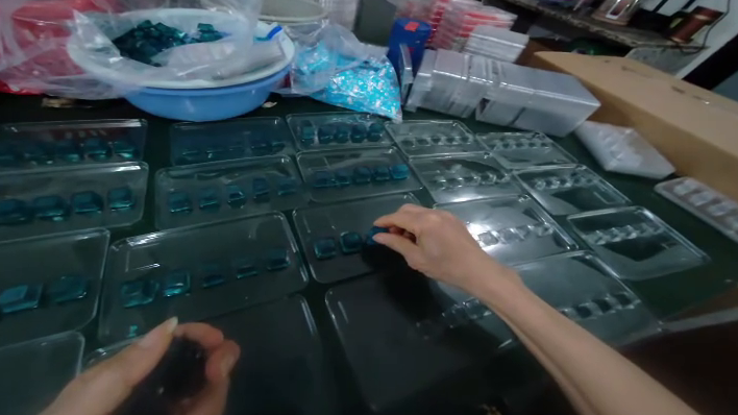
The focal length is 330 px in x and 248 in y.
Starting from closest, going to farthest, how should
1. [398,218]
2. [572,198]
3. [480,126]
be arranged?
[398,218] < [572,198] < [480,126]

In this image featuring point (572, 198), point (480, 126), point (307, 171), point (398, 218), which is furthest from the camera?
point (480, 126)

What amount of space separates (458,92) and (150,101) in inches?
18.99

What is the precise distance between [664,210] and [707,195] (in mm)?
126

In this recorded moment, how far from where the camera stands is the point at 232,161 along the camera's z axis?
1.357ft

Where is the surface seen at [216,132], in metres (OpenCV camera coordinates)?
(-0.219, -0.141, 0.450)

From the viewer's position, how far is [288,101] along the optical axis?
54.0 centimetres

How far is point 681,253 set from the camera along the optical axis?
1.493ft

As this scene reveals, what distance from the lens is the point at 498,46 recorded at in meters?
0.590

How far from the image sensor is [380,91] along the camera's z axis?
0.532m

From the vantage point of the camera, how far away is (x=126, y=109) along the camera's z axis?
44.6cm

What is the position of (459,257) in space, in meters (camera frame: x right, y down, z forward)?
(0.072, 0.050, 0.284)

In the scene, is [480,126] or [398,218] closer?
[398,218]

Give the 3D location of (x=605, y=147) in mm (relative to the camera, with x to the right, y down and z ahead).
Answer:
(423, -142, 576)

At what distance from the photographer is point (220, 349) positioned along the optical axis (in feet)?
0.690

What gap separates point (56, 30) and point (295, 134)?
0.294 meters

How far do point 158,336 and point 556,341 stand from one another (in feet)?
0.822

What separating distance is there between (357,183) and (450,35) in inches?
25.45

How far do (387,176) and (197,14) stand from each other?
441 millimetres

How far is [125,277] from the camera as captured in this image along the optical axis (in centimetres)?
30.8

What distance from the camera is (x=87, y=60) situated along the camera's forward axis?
303 mm

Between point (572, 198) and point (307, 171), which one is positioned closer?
point (307, 171)
